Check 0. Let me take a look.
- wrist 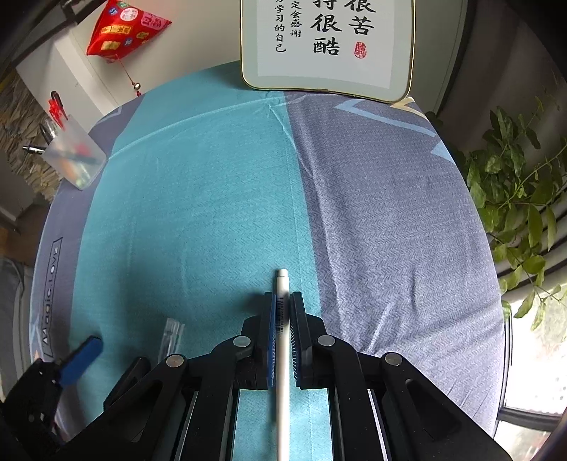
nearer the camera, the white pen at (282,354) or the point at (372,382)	the point at (372,382)
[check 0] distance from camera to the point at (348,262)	13.3 cm
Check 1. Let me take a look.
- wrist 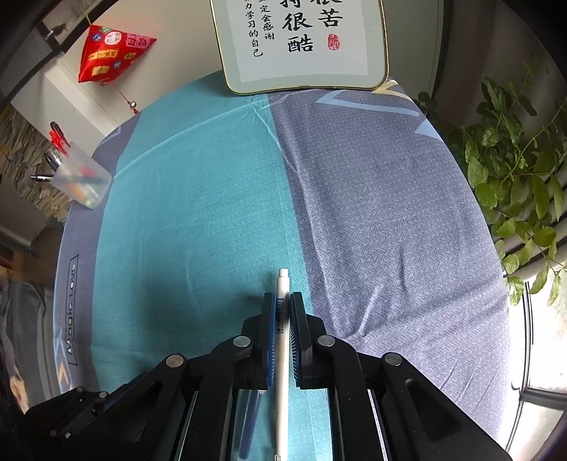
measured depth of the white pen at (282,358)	11.5 cm
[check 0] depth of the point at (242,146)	18.2 cm
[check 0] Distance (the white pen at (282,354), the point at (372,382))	6.1 cm
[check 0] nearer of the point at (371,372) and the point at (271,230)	the point at (371,372)
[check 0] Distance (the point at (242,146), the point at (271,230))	9.1 cm
